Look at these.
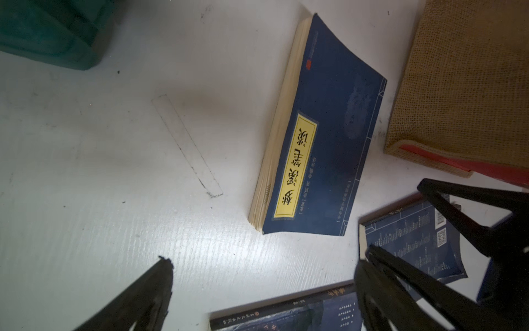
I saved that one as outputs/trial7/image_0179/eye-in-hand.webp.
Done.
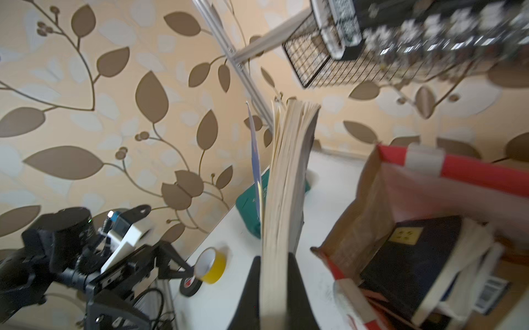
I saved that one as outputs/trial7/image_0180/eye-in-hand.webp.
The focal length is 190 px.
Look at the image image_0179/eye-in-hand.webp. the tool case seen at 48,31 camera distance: 82 millimetres
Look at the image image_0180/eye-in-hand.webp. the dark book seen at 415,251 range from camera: 259 millimetres
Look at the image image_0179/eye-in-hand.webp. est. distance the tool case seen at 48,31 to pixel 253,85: 124 millimetres
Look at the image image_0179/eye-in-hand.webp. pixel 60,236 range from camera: 130 millimetres
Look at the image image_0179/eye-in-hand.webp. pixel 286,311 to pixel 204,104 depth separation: 49 millimetres
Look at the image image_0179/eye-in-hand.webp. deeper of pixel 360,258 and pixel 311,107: pixel 360,258
